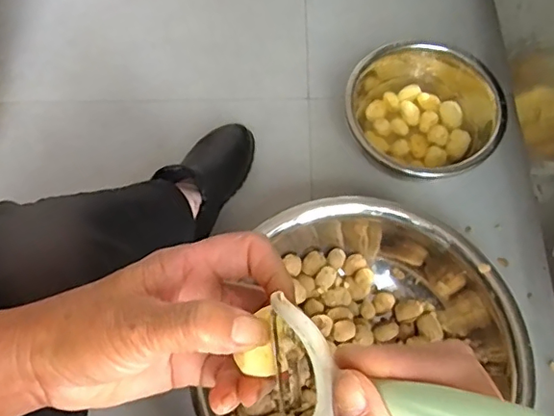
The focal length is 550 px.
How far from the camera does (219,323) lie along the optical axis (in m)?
0.251

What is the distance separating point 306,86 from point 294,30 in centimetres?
11.8

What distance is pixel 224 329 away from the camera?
25.1 cm

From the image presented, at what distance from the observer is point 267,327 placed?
0.257 metres

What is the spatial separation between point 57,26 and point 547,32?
82.2 cm

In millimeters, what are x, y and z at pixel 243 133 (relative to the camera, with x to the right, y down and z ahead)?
(-52, -117, 859)

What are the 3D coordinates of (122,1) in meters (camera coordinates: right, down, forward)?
(-0.289, -0.387, 1.024)

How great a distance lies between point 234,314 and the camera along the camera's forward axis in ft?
0.840

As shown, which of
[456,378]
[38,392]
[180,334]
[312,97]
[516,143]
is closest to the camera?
[456,378]

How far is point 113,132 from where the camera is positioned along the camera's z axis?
0.906 meters

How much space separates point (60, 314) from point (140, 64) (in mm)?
767

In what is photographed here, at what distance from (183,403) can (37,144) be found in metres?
0.482

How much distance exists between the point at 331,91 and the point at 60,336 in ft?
2.466

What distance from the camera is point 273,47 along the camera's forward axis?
970 mm

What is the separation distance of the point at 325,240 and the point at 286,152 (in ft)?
0.609

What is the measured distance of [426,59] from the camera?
2.761 feet

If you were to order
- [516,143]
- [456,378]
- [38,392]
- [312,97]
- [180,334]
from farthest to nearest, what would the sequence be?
[312,97] → [516,143] → [38,392] → [180,334] → [456,378]

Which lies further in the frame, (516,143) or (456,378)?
(516,143)

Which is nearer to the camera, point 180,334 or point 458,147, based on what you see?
point 180,334

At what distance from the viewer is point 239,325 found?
25.4cm

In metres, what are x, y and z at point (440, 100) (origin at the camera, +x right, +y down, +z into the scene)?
(0.265, -0.174, 0.888)

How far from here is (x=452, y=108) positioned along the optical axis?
88.4cm

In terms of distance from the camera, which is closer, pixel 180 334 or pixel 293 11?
pixel 180 334
